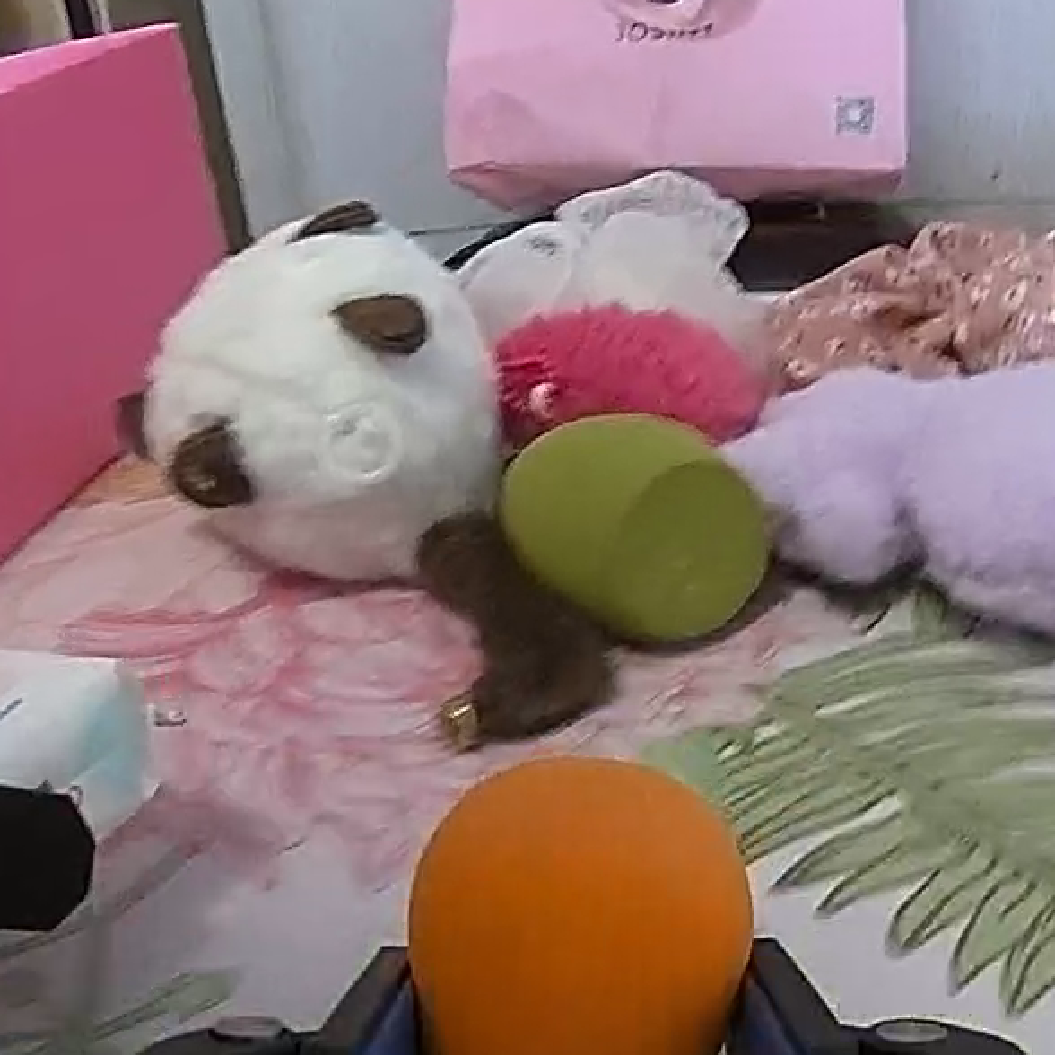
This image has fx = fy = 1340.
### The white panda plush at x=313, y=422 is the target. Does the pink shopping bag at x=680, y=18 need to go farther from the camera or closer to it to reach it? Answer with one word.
Closer.

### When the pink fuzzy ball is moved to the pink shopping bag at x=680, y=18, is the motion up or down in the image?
Up.

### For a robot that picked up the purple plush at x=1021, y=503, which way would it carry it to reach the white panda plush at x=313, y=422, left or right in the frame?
Left.

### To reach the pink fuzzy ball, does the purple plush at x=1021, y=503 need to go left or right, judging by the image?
Left.

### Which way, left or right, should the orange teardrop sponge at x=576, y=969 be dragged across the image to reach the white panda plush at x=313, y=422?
Left.

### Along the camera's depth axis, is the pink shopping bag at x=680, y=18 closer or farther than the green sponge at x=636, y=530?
Farther.

